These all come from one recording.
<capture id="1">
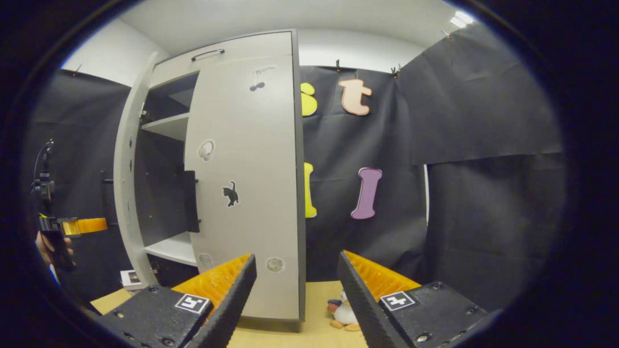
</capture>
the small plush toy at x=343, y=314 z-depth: 46.8 cm.
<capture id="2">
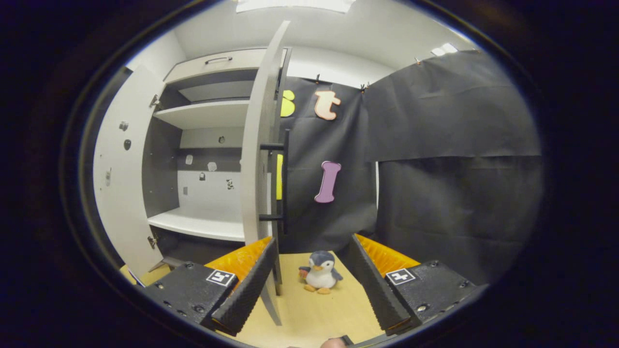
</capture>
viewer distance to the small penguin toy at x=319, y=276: 55.5 cm.
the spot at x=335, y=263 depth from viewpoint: 77.4 cm.
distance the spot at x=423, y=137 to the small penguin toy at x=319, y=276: 87.3 cm.
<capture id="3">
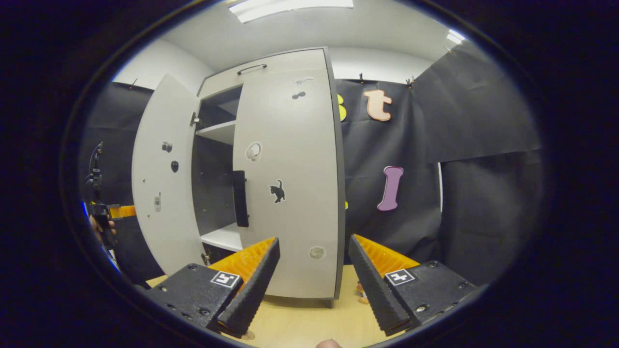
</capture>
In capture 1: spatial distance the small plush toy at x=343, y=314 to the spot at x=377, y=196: 66.3 cm.
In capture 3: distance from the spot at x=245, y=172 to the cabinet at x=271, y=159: 8.0 cm.
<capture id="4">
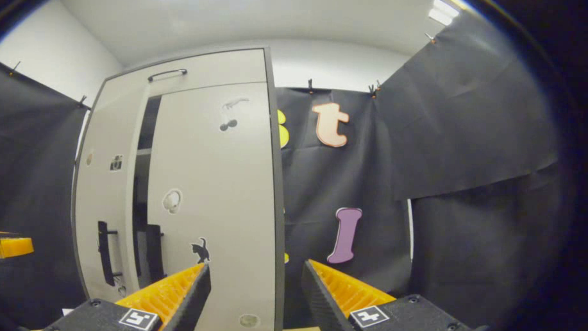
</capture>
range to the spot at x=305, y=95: 109.2 cm.
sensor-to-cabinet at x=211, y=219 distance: 33.4 cm.
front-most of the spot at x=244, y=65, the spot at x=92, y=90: The spot at x=244, y=65.
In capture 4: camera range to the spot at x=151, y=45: 106.7 cm.
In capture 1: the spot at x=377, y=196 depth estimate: 90.4 cm.
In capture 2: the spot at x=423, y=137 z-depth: 57.2 cm.
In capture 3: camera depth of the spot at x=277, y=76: 37.8 cm.
